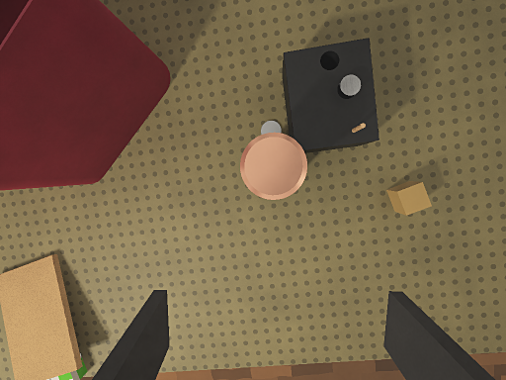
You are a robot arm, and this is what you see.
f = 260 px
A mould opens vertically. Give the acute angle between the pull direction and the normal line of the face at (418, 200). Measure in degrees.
0
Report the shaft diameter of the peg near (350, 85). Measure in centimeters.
2
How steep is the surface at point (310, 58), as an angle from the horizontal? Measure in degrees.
0
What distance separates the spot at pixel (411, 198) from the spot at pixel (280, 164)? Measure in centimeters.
19
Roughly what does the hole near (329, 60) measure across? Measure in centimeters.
2
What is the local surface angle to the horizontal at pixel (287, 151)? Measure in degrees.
0
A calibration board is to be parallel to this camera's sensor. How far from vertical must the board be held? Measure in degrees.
84
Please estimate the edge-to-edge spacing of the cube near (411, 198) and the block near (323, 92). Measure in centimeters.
6
